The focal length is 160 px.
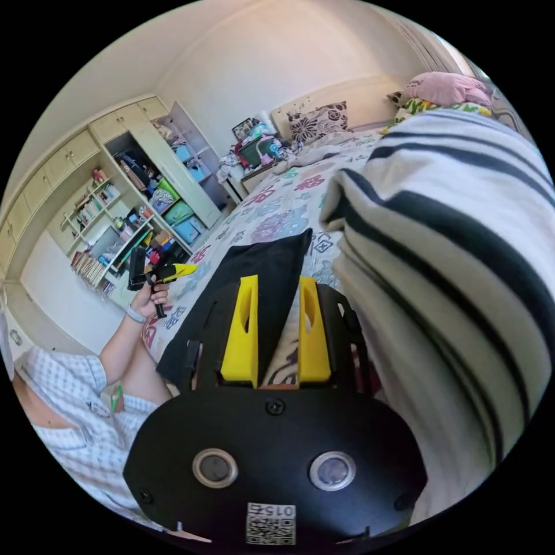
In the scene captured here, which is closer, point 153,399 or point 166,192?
point 153,399

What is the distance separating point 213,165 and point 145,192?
1.115 metres

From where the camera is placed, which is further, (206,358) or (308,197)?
(308,197)

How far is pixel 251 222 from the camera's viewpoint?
0.540 meters

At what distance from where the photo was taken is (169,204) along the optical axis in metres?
1.741

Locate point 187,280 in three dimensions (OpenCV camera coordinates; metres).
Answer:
(-0.322, 0.001, 0.530)

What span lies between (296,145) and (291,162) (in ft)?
2.082

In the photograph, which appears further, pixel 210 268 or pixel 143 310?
pixel 210 268

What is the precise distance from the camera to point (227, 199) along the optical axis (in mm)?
2566

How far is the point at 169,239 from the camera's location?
1.753m

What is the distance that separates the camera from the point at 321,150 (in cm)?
73.8

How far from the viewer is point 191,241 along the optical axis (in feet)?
7.099

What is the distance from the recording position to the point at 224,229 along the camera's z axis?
27.63 inches

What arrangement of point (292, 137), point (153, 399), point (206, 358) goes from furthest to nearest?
point (292, 137) > point (153, 399) > point (206, 358)

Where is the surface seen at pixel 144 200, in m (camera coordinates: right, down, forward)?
(-1.625, -0.968, 1.447)

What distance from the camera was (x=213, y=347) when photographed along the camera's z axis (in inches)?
2.65

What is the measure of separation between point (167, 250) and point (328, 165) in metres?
1.969

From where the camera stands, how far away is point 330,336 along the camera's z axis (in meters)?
0.072

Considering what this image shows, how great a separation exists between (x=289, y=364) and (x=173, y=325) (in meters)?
0.349

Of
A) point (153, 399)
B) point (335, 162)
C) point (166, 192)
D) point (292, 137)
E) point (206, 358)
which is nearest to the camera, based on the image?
point (206, 358)

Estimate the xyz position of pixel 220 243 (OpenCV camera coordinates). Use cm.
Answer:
(-21.3, -13.6, 57.6)

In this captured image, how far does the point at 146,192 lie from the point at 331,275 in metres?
2.446

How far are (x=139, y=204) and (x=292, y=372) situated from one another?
246.1 cm
